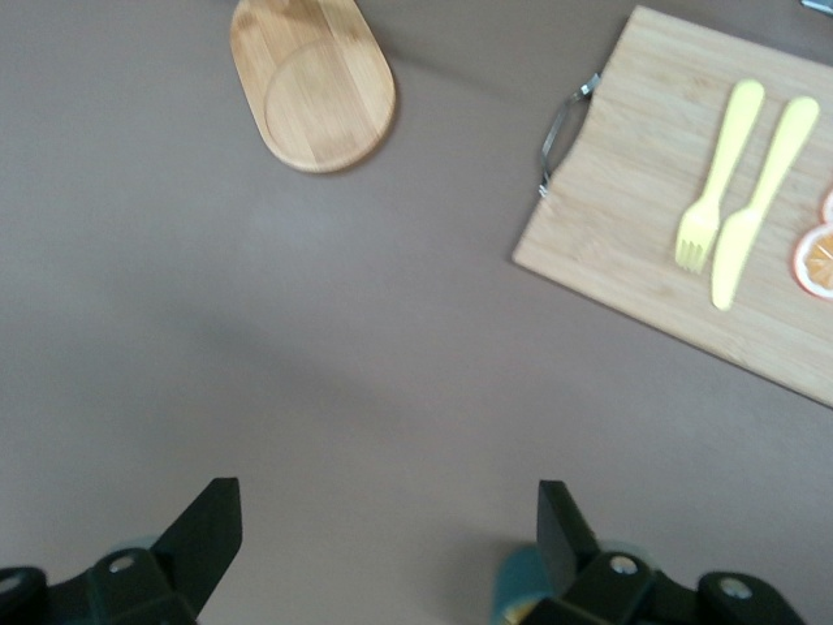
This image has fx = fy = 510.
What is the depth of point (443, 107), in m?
0.462
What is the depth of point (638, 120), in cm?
41.3
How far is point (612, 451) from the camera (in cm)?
41.0
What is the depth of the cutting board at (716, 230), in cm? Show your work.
Physical size ≈ 23.9 cm
Edge pixels: (671, 333), (795, 57)
Size in the image = √((795 − 671)² + (333 − 57)²) = 303 px
Depth = focal length × physical size ÷ size in the image = 510 × 23.9 ÷ 303 = 40.2 cm
